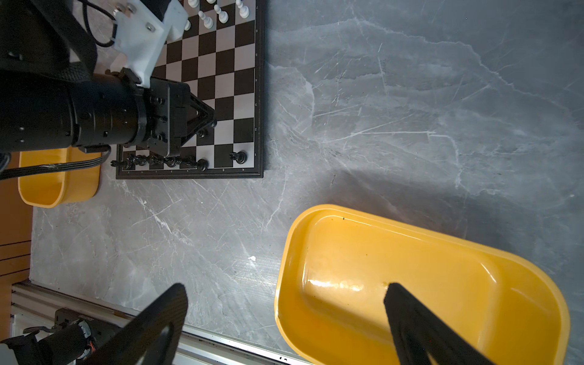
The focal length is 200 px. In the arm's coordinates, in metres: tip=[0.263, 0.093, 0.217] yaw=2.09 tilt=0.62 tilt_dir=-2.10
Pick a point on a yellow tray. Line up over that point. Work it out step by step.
Yellow tray: pixel (351, 251)
Going straight down, the gripper lands at: (331, 224)
Error right in the image: about 0.026 m
Error up in the image: about -0.033 m
Image right, in the arm's axes = (cos(yaw), sin(yaw)) = (cos(2.09), sin(2.09)) = (-0.496, 0.868)
Image up, in the arm's axes = (-sin(yaw), cos(yaw)) = (-0.868, -0.496)
Move = error right * image right + error up * image up = 0.026 * (-0.496, 0.868) + (-0.033) * (-0.868, -0.496) = (0.016, 0.039) m
Target = tip + move = (0.263, 0.093) + (0.016, 0.039) = (0.279, 0.132) m
Distance to move = sqrt(0.016^2 + 0.039^2) = 0.042 m
Lined up to begin with (within 0.02 m)? 0.042 >= 0.02, so no
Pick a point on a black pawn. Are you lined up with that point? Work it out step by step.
Black pawn: pixel (238, 156)
Going straight down, the gripper lands at: (331, 224)
Error right in the image: about -0.129 m
Error up in the image: about 0.091 m
Image right, in the arm's axes = (cos(yaw), sin(yaw)) = (cos(2.09), sin(2.09)) = (-0.496, 0.868)
Image up, in the arm's axes = (-sin(yaw), cos(yaw)) = (-0.868, -0.496)
Move = error right * image right + error up * image up = -0.129 * (-0.496, 0.868) + 0.091 * (-0.868, -0.496) = (-0.015, -0.157) m
Target = tip + move = (0.263, 0.093) + (-0.015, -0.157) = (0.248, -0.064) m
Distance to move = sqrt((-0.015)^2 + (-0.157)^2) = 0.158 m
Lined up (within 0.02 m)? 0.158 >= 0.02, so no
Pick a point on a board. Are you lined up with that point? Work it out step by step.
Board: pixel (213, 60)
Going straight down, the gripper lands at: (331, 224)
Error right in the image: about -0.183 m
Error up in the image: about 0.245 m
Image right, in the arm's axes = (cos(yaw), sin(yaw)) = (cos(2.09), sin(2.09)) = (-0.496, 0.868)
Image up, in the arm's axes = (-sin(yaw), cos(yaw)) = (-0.868, -0.496)
Move = error right * image right + error up * image up = -0.183 * (-0.496, 0.868) + 0.245 * (-0.868, -0.496) = (-0.122, -0.280) m
Target = tip + move = (0.263, 0.093) + (-0.122, -0.280) = (0.141, -0.187) m
Distance to move = sqrt((-0.122)^2 + (-0.280)^2) = 0.305 m
Lined up (within 0.02 m)? 0.305 >= 0.02, so no
